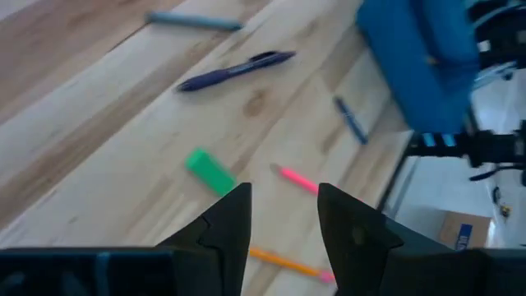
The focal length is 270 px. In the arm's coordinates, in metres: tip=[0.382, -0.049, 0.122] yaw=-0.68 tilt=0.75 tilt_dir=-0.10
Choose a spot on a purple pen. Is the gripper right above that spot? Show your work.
Purple pen: pixel (234, 71)
Where the gripper would land: (175, 178)
Gap right in the image ≈ 0.051 m
Gap up in the image ≈ 0.097 m
Image right, in the arm's axes = (cos(yaw), sin(yaw)) = (cos(-0.68), sin(-0.68)) = (0.778, -0.629)
Image up, in the arm's axes = (-sin(yaw), cos(yaw)) = (0.629, 0.778)
Move = gap right · image right + gap up · image up = 0.051 · (0.778, -0.629) + 0.097 · (0.629, 0.778) = (0.101, 0.043) m
New position = tip + move = (0.382, -0.049) + (0.101, 0.043) = (0.483, -0.006) m
Distance to move = √(0.101² + 0.043²) = 0.110 m
Lined up (within 0.02 m)? 0.110 ≥ 0.02, so no
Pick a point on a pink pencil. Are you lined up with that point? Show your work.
Pink pencil: pixel (296, 178)
Where the gripper would land: (175, 178)
Gap right in the image ≈ 0.134 m
Gap up in the image ≈ -0.007 m
Image right, in the arm's axes = (cos(yaw), sin(yaw)) = (cos(-0.68), sin(-0.68)) = (0.778, -0.629)
Image up, in the arm's axes = (-sin(yaw), cos(yaw)) = (0.629, 0.778)
Move = gap right · image right + gap up · image up = 0.134 · (0.778, -0.629) + (-0.007) · (0.629, 0.778) = (0.100, -0.090) m
New position = tip + move = (0.382, -0.049) + (0.100, -0.090) = (0.482, -0.139) m
Distance to move = √(0.100² + (-0.090)²) = 0.135 m
Lined up (within 0.02 m)? 0.135 ≥ 0.02, so no
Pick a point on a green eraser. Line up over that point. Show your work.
Green eraser: pixel (209, 172)
Where the gripper would land: (175, 178)
Gap right in the image ≈ 0.029 m
Gap up in the image ≈ 0.004 m
Image right, in the arm's axes = (cos(yaw), sin(yaw)) = (cos(-0.68), sin(-0.68)) = (0.778, -0.629)
Image up, in the arm's axes = (-sin(yaw), cos(yaw)) = (0.629, 0.778)
Move = gap right · image right + gap up · image up = 0.029 · (0.778, -0.629) + 0.004 · (0.629, 0.778) = (0.025, -0.015) m
New position = tip + move = (0.382, -0.049) + (0.025, -0.015) = (0.407, -0.064) m
Distance to move = √(0.025² + (-0.015)²) = 0.029 m
Lined up before the move (within 0.02 m)? 0.029 ≥ 0.02, so no
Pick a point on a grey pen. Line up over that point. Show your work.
Grey pen: pixel (193, 20)
Where the gripper would land: (175, 178)
Gap right in the image ≈ 0.012 m
Gap up in the image ≈ 0.135 m
Image right, in the arm's axes = (cos(yaw), sin(yaw)) = (cos(-0.68), sin(-0.68)) = (0.778, -0.629)
Image up, in the arm's axes = (-sin(yaw), cos(yaw)) = (0.629, 0.778)
Move = gap right · image right + gap up · image up = 0.012 · (0.778, -0.629) + 0.135 · (0.629, 0.778) = (0.094, 0.097) m
New position = tip + move = (0.382, -0.049) + (0.094, 0.097) = (0.476, 0.048) m
Distance to move = √(0.094² + 0.097²) = 0.135 m
Lined up before the move (within 0.02 m)? 0.135 ≥ 0.02, so no
